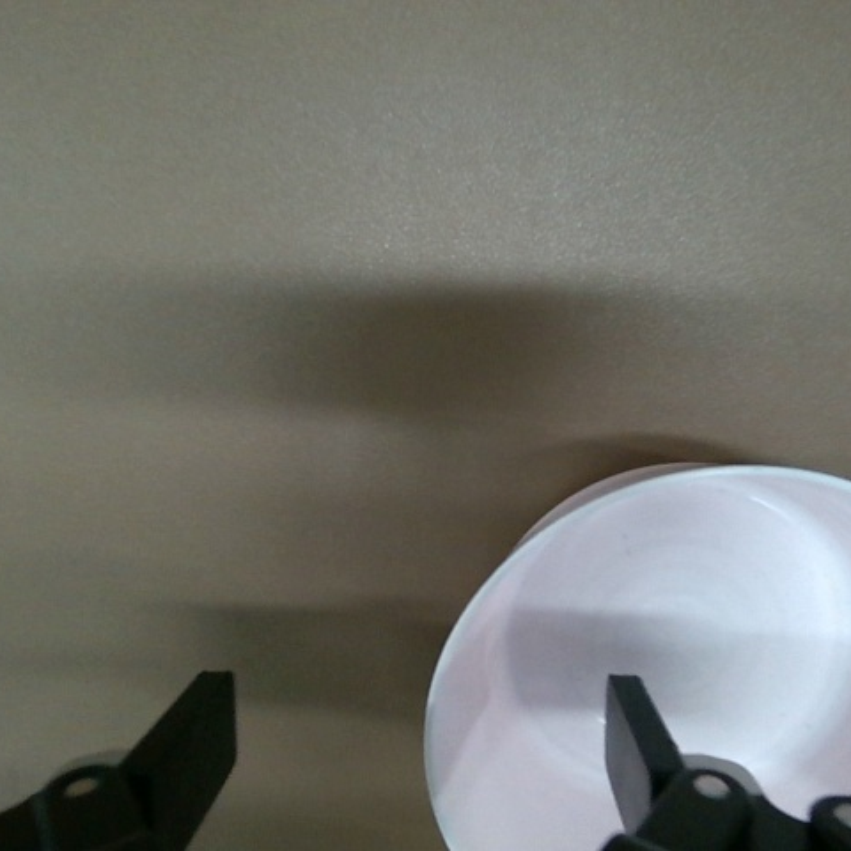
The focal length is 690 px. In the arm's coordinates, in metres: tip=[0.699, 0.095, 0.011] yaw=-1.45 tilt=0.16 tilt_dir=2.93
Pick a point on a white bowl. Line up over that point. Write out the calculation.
White bowl: at (816, 639)
Going straight down, the gripper lands at: (431, 638)
Offset right in the image ≈ 0.103 m
Offset up in the image ≈ 0.001 m
Image right, in the arm's axes = (cos(yaw), sin(yaw)) = (cos(-1.45), sin(-1.45)) = (0.121, -0.993)
Image up, in the arm's axes = (-sin(yaw), cos(yaw)) = (0.993, 0.121)
Move = offset right × image right + offset up × image up = 0.103 × (0.121, -0.993) + 0.001 × (0.993, 0.121) = (0.013, -0.102) m
Goal = tip + move = (0.699, 0.095) + (0.013, -0.102) = (0.712, -0.007) m
Length of the move = √(0.013² + (-0.102)²) = 0.103 m
Lined up already (within 0.02 m)? 0.103 ≥ 0.02, so no
